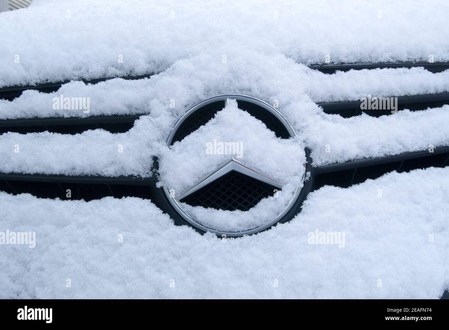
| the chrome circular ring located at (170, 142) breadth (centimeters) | 18 |
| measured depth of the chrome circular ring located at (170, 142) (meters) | 0.53 |
